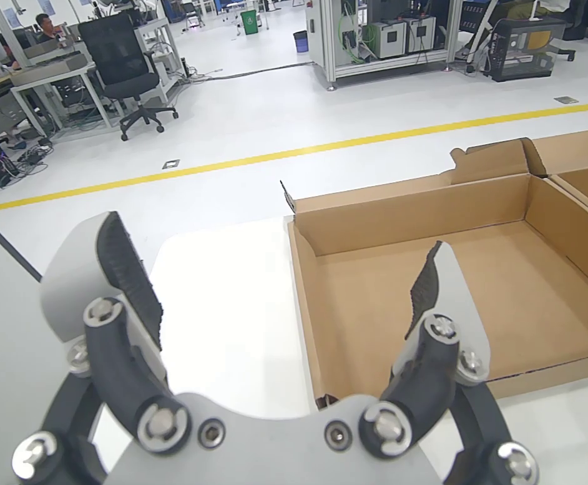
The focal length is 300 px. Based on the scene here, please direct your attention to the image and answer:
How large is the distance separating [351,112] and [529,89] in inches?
56.16

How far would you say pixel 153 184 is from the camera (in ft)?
6.674

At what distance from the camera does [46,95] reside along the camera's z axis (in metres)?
3.012

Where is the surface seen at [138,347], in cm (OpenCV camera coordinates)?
(-4.2, 2.9, 8.0)

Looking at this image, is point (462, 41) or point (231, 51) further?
point (231, 51)

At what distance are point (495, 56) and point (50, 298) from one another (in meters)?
3.415

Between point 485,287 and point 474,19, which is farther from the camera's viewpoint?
point 474,19

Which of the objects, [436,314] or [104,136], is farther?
[104,136]

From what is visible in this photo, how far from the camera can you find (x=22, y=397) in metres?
0.420

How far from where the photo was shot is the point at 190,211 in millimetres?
1760

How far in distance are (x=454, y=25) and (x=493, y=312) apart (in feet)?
11.068

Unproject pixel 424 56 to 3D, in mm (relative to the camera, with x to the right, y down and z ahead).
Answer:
(1250, -1769, 2768)

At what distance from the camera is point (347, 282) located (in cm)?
37.6

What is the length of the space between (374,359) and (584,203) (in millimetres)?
286

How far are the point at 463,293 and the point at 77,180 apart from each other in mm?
2883

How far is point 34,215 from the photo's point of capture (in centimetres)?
195.3

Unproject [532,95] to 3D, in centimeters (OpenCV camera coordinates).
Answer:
(184.5, -113.1, 224.6)

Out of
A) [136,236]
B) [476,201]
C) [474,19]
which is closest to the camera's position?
[476,201]

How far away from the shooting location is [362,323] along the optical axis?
1.090ft

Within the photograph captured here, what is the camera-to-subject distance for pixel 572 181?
378 mm

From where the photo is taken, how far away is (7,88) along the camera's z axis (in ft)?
9.043

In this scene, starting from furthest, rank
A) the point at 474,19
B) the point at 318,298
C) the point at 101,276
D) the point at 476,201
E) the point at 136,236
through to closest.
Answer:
the point at 474,19 > the point at 136,236 > the point at 476,201 > the point at 318,298 > the point at 101,276

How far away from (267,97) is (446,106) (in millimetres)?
1649
